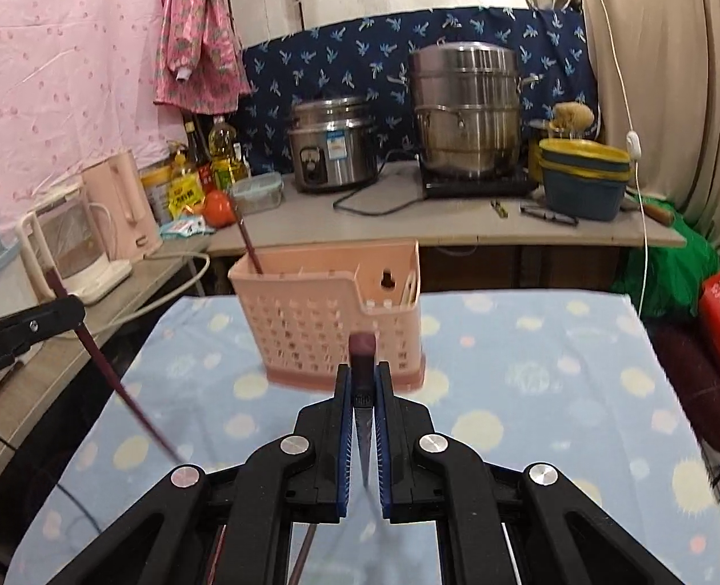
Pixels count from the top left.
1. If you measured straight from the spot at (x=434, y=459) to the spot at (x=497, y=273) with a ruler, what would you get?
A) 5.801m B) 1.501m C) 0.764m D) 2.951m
C)
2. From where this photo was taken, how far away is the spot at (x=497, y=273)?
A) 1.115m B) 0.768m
B)
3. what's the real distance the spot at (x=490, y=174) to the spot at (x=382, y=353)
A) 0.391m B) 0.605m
B)
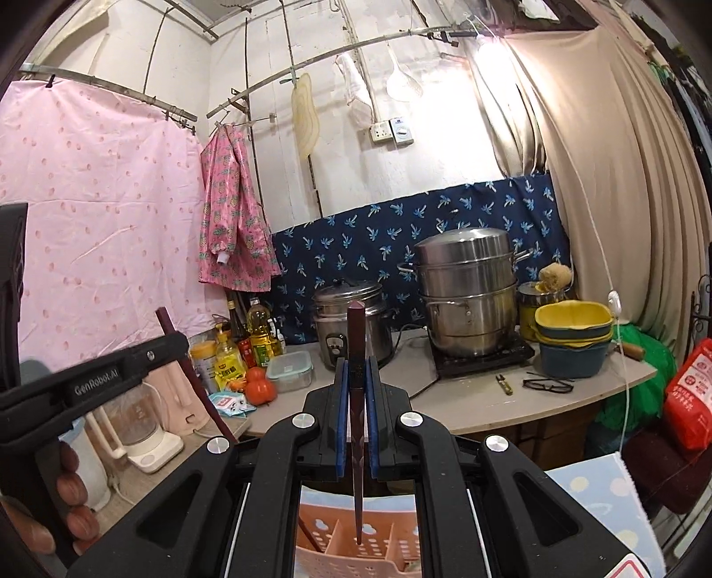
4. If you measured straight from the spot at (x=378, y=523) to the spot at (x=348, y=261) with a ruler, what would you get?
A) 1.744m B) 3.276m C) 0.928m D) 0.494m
C)
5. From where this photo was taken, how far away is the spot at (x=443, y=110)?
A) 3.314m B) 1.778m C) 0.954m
C)
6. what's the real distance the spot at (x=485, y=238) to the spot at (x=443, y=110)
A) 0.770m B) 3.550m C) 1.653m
A)
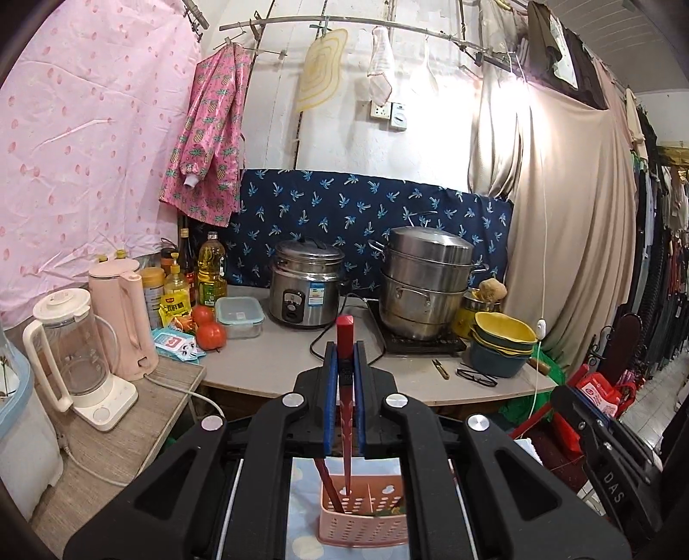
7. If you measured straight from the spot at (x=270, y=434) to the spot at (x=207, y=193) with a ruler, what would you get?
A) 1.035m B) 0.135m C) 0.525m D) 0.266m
A)
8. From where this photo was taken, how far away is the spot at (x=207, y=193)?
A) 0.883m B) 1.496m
A)
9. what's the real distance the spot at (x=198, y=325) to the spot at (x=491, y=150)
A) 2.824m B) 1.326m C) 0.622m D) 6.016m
B)
